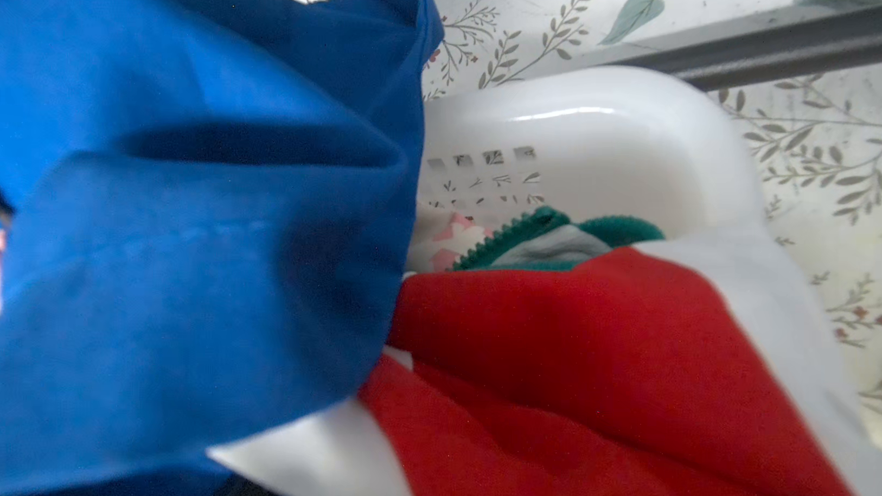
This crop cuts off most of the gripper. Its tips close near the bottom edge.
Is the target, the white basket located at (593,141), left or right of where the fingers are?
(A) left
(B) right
B
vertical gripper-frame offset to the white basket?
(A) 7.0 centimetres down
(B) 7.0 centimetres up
B
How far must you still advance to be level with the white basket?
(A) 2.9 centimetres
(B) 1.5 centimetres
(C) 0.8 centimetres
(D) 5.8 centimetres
D
